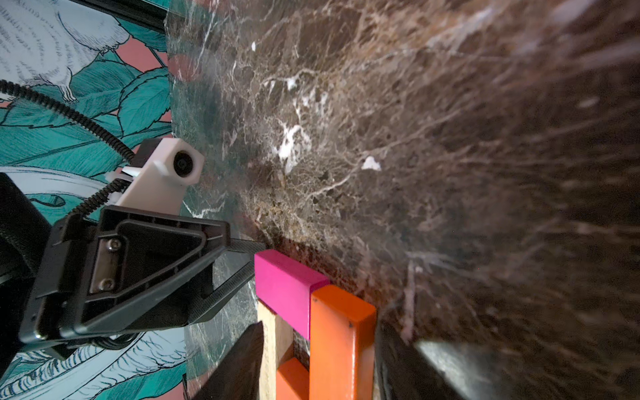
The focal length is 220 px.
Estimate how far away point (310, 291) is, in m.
0.111
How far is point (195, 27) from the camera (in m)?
0.274
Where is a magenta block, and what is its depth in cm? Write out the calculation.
Position in the image: (287, 287)
Edge pixels: (274, 312), (299, 263)
Span in pixels = √((299 − 274)² + (312 − 263)²) = 55 px
Physical span ≈ 3.4 cm
Distance from the camera = focal length × physical span / span in pixels = 220 × 3.4 / 55 = 13.6 cm
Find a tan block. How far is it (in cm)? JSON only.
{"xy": [273, 339], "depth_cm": 14.3}
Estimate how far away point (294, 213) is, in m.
0.141
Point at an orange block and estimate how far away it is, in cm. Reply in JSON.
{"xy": [340, 333], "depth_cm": 9.6}
